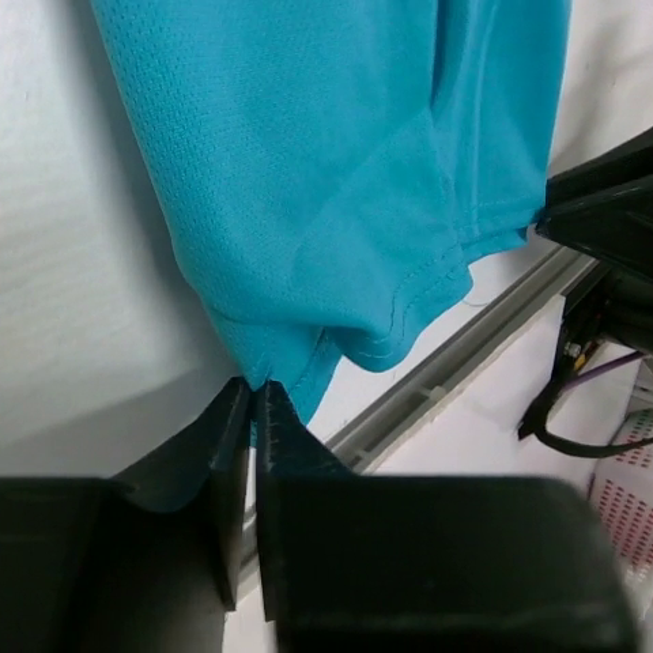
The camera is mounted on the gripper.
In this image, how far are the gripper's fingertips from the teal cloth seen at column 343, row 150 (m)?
0.080 meters

